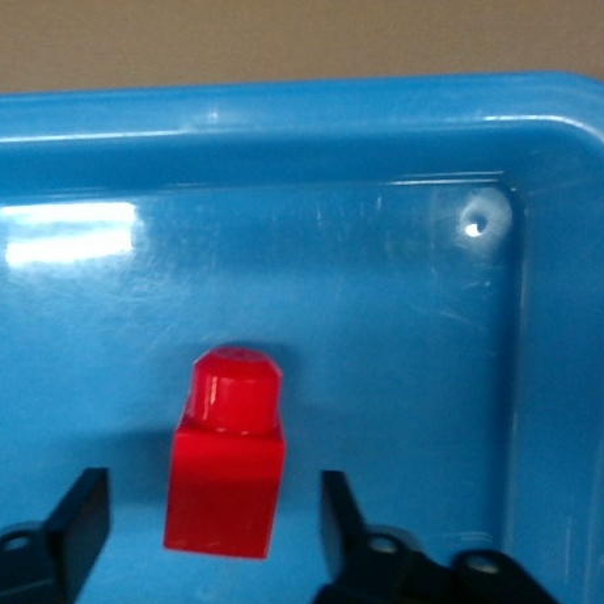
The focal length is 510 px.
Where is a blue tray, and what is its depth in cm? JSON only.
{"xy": [438, 245], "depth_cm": 16.1}
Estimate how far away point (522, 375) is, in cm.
16.7
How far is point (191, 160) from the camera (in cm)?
13.7
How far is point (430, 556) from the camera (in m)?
0.181
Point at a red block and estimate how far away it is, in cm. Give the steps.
Location: (228, 455)
Edge pixels: (216, 553), (241, 349)
Size in the image = sqrt((241 - 216)^2 + (553 - 349)^2) = 206 px
Real size ≈ 6.0 cm
Distance from the camera = focal length * real size / size in the image = 510 * 6.0 / 206 = 14.9 cm
